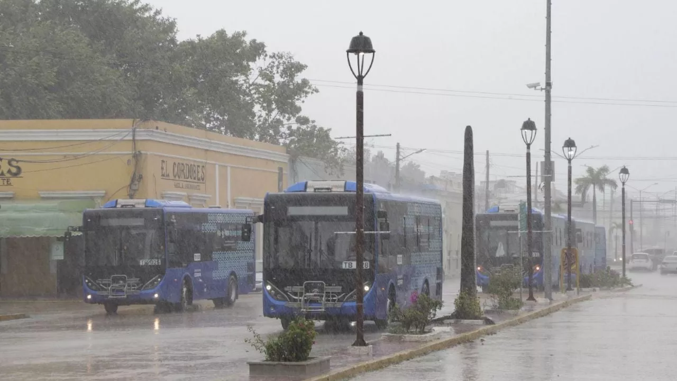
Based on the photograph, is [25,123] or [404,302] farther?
[25,123]

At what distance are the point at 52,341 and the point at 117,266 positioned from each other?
882cm

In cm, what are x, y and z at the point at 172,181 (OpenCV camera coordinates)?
(-632, -33, 4153)

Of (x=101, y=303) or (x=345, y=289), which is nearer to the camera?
(x=345, y=289)

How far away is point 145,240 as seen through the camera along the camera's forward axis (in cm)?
2986

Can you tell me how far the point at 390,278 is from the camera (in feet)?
76.8

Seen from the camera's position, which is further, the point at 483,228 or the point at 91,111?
the point at 91,111

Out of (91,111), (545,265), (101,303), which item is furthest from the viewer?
(91,111)

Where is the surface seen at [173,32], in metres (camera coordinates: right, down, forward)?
(-9.53, -9.10, 63.00)

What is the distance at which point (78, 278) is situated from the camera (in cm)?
3894

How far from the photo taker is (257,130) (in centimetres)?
6625

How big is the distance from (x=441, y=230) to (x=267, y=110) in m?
35.8

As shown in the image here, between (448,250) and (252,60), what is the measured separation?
25301 millimetres

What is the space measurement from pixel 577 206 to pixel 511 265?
25.6 meters

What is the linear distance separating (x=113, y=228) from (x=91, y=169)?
10.5 meters

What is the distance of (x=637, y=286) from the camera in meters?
54.0

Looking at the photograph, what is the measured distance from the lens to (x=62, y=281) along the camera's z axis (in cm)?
3891

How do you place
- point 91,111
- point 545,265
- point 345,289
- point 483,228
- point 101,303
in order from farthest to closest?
point 91,111 → point 483,228 → point 545,265 → point 101,303 → point 345,289

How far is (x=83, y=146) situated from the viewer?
40.0 m

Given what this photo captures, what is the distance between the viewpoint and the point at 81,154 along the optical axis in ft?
131

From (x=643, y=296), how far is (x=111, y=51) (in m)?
31.5

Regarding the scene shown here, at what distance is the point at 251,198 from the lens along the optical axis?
48.7m

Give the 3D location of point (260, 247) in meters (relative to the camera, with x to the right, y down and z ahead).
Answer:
(-3.58, 2.63, 50.09)
